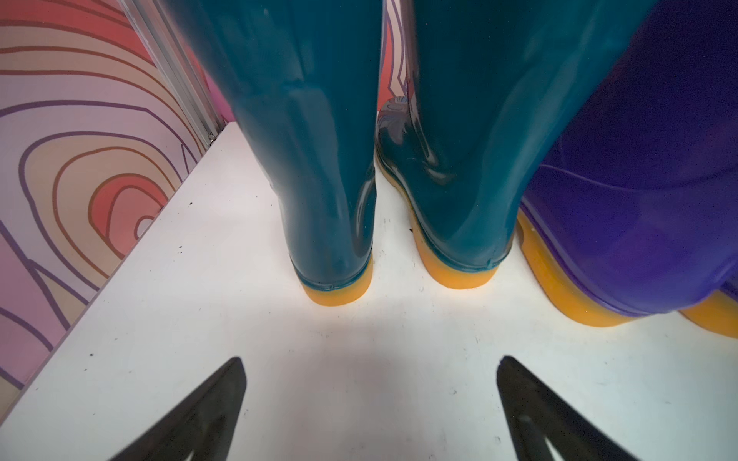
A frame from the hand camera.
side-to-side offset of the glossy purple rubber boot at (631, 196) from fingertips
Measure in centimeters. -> Right: 12.4 cm
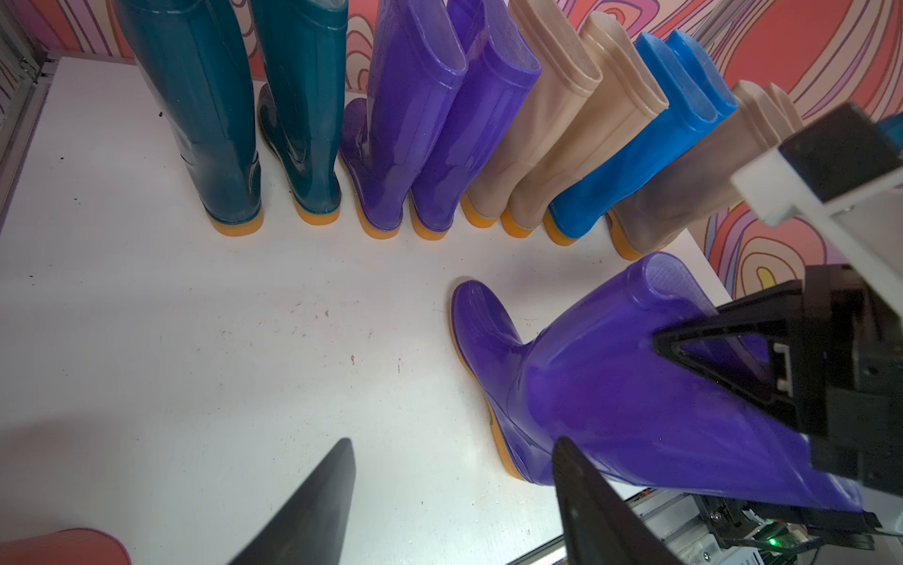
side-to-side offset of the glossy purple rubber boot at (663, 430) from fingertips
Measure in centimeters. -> Right: 15.0 cm
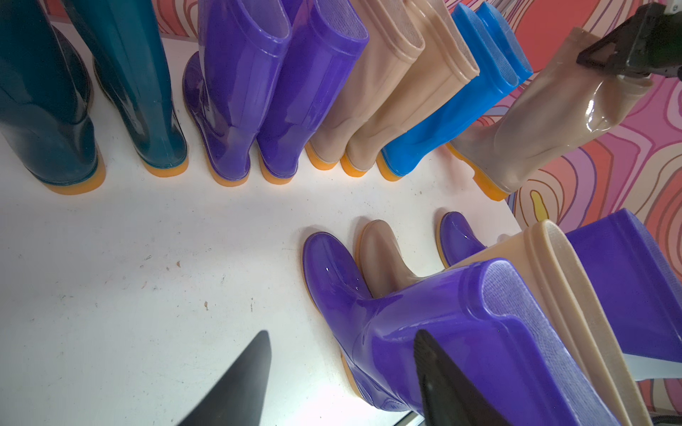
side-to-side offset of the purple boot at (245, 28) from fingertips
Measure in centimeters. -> Left: 6.8 cm
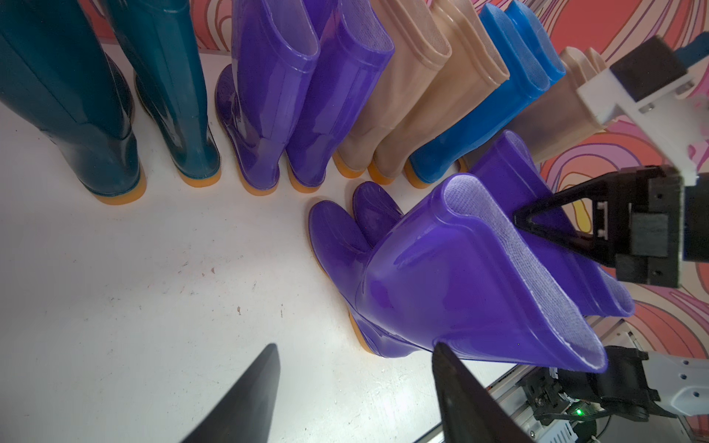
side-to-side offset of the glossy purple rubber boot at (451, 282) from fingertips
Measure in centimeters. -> Right: 7.7 cm
